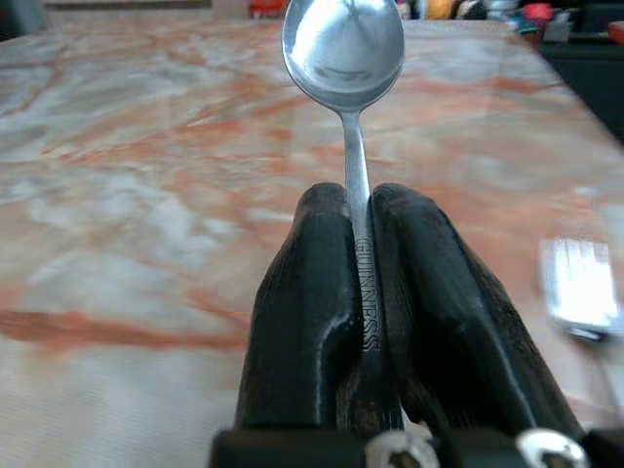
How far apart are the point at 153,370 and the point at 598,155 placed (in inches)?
13.45

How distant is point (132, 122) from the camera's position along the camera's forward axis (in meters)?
0.385

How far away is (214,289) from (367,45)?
0.136 m

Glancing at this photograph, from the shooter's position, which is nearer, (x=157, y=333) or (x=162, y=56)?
(x=157, y=333)

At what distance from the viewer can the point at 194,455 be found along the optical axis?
13.1 cm

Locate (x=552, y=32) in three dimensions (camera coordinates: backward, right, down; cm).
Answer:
(-104.3, 64.2, -52.1)

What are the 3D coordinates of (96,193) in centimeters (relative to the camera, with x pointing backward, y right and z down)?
(-28.6, -15.8, -2.5)

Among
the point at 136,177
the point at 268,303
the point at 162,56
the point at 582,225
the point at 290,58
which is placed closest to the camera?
the point at 268,303

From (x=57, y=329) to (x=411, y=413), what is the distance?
0.180m

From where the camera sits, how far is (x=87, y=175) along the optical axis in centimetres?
30.7

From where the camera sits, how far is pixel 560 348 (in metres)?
0.162

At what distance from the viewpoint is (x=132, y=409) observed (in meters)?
0.146

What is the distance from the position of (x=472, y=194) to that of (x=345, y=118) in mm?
172

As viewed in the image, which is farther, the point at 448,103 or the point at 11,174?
the point at 448,103

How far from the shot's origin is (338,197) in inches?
3.27

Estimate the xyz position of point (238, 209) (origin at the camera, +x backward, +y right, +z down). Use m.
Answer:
(-0.263, -0.049, -0.013)

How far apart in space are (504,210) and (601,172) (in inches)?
3.84

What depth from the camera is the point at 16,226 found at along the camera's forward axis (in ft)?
0.835

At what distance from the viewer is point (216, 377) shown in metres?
0.157

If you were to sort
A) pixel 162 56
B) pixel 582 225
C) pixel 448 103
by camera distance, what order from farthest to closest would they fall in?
1. pixel 162 56
2. pixel 448 103
3. pixel 582 225

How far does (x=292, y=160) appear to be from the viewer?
1.004ft

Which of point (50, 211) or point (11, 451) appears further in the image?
point (50, 211)

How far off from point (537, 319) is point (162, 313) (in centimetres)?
17.3
